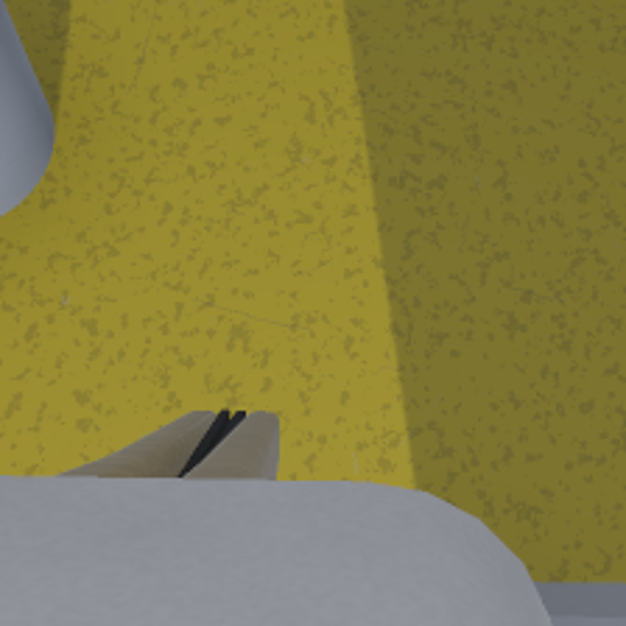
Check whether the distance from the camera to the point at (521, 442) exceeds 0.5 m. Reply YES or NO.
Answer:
NO.
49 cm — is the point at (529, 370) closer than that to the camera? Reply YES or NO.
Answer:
YES.
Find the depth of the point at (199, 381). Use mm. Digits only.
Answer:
266
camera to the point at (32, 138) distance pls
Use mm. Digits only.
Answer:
264
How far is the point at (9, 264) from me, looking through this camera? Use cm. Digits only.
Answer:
28
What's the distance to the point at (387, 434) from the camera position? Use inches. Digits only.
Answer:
10
